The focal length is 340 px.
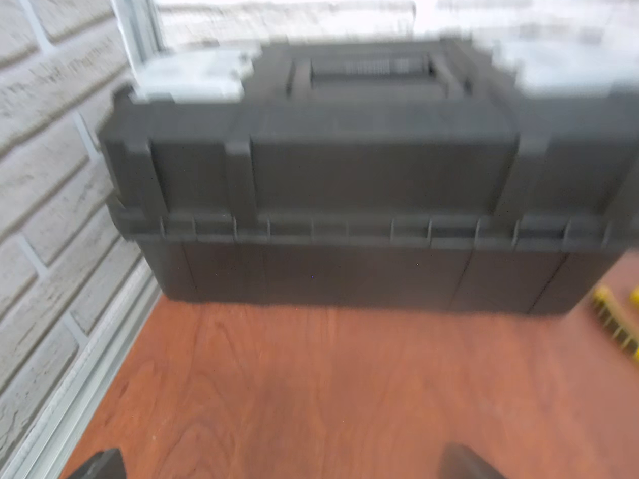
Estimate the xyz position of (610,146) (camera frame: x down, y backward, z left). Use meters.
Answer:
(-0.052, -0.233, -0.176)

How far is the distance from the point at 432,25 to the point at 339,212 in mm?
251

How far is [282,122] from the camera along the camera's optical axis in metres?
0.235

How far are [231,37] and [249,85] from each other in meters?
0.182

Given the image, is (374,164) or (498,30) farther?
(498,30)

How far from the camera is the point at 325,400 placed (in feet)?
0.916

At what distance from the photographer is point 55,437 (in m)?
0.265

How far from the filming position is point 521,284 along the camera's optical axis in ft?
1.016

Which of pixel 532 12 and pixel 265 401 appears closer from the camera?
pixel 265 401

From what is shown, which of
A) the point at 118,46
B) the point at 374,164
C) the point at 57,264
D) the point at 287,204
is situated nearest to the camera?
the point at 374,164

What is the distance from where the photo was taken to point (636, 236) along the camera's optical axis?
10.36 inches

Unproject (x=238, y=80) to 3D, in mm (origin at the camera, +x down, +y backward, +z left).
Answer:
(-117, -272, 65)

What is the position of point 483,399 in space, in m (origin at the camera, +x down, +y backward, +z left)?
(0.122, -0.283, -0.130)

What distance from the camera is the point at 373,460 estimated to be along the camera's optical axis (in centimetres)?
24.7

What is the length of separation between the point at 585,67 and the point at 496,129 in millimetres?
105

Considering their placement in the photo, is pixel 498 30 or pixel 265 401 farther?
pixel 498 30

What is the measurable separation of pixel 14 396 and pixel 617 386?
1.650 ft

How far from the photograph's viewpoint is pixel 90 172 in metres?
0.331

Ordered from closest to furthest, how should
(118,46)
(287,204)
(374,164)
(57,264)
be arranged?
(374,164)
(287,204)
(57,264)
(118,46)

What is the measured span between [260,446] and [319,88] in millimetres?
267

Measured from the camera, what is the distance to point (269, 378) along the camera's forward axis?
291 mm

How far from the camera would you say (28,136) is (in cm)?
25.9

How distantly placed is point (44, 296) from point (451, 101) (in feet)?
1.198
